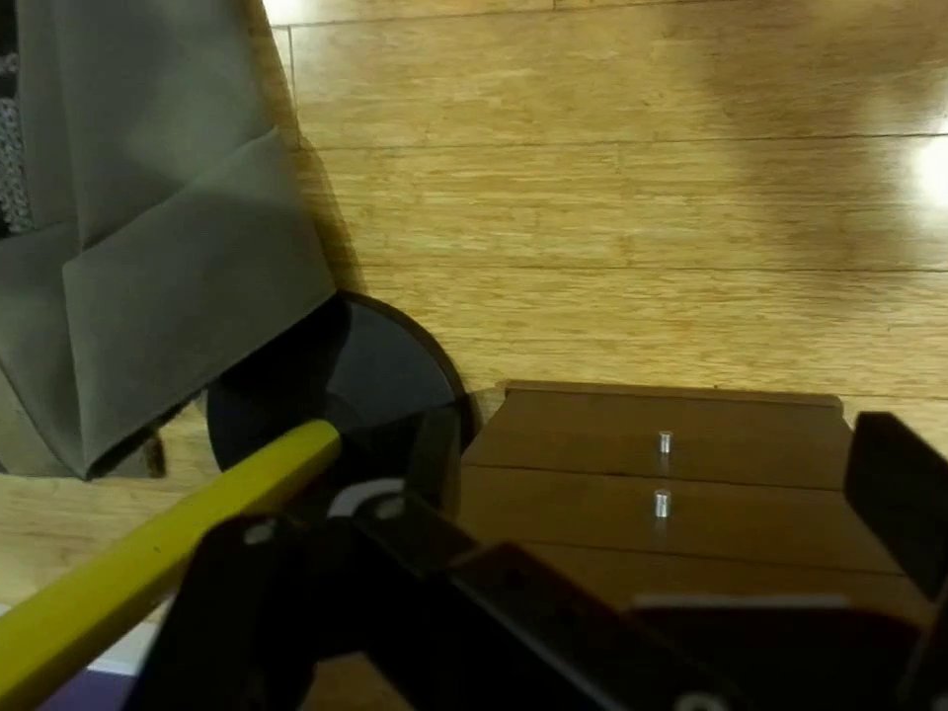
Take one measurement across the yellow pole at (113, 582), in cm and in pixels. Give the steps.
Actual span: about 6.0 cm
Opposite edges: (97, 556), (139, 622)
Span in the image = sqrt((139 - 97)^2 + (622 - 556)^2) = 78 px
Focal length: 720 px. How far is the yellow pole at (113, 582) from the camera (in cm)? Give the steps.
Depth = focal length * actual span / span in the image = 720 * 6.0 / 78 = 55.4 cm
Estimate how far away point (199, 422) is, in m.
0.989
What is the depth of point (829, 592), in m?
0.422
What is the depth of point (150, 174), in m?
0.780
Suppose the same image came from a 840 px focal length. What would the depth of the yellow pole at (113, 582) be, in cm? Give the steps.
Depth = focal length * actual span / span in the image = 840 * 6.0 / 78 = 64.6 cm
